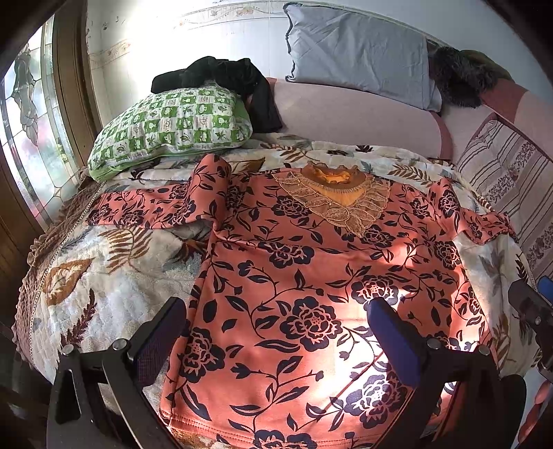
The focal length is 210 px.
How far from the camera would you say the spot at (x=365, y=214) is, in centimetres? 40
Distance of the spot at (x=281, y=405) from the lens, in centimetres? 17
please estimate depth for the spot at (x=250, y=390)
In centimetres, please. 19
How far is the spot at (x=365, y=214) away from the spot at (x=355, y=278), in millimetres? 167
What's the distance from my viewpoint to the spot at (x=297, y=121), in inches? 23
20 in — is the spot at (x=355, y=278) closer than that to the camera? Yes
